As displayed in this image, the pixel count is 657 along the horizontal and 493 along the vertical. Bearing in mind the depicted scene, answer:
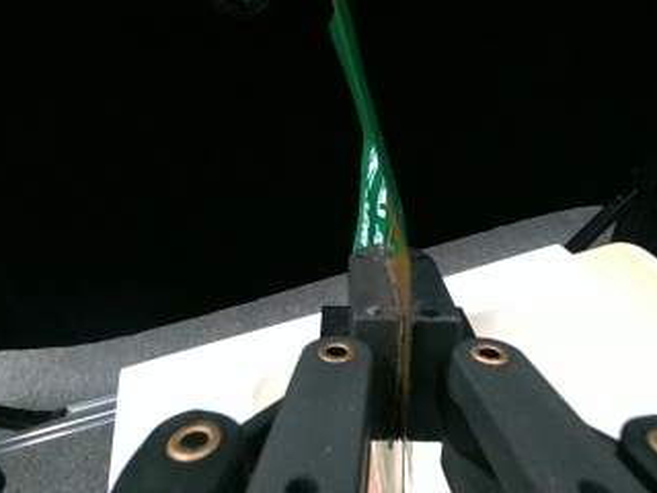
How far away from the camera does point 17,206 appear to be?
0.978 m

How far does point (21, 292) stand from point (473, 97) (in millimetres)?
1184

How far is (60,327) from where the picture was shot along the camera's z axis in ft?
3.864

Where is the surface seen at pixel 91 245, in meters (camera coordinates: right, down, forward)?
(-0.549, -0.002, 1.049)

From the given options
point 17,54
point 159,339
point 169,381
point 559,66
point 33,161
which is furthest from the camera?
point 159,339

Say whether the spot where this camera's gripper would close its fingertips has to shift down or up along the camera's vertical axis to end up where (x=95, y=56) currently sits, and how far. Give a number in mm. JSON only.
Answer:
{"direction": "up", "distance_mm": 361}

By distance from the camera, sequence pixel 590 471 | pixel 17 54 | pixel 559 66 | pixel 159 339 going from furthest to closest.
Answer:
pixel 159 339
pixel 559 66
pixel 17 54
pixel 590 471

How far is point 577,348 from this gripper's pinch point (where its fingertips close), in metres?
0.374

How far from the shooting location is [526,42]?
0.996m

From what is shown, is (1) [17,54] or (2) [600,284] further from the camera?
(1) [17,54]

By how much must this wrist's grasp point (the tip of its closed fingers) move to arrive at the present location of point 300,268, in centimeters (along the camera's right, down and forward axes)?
(-8.3, 5.0, 105.0)

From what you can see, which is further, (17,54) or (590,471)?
(17,54)

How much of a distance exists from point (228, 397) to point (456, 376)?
37.3 cm

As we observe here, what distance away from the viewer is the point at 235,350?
0.449 meters

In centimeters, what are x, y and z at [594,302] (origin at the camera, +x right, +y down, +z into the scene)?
(27.0, 5.7, 44.3)

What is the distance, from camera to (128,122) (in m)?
0.911

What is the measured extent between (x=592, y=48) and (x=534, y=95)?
0.163 m

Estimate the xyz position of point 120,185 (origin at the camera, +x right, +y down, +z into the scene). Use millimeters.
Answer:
(-452, -132, 982)

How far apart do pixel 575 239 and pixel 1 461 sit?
1.690 metres

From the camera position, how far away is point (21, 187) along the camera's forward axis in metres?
0.958

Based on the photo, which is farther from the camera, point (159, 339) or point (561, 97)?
point (159, 339)

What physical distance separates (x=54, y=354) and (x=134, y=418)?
4.191ft

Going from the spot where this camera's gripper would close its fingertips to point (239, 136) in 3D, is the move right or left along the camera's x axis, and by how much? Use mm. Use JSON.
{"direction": "left", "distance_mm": 201}

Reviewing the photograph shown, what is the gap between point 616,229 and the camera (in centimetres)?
132.6

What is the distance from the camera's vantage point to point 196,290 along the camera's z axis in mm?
1159

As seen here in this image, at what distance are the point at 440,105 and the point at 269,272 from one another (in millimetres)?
585

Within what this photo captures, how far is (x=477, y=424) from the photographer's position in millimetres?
60
